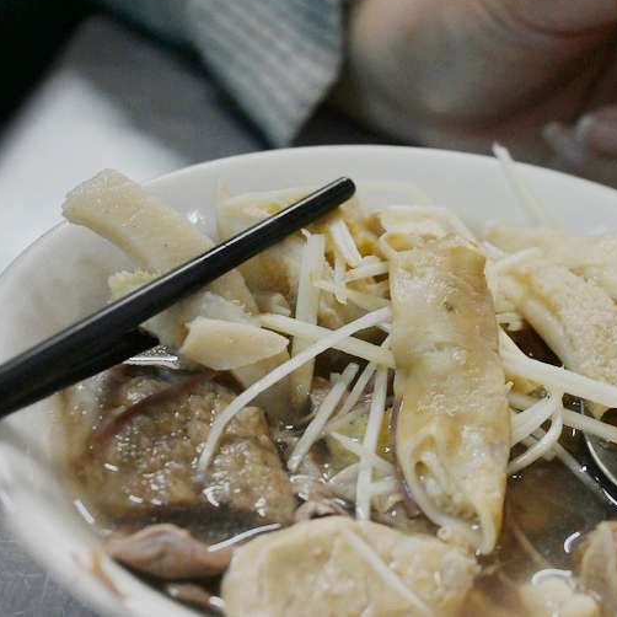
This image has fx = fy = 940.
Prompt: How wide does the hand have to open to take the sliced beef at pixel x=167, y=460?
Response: 2.8 centimeters.

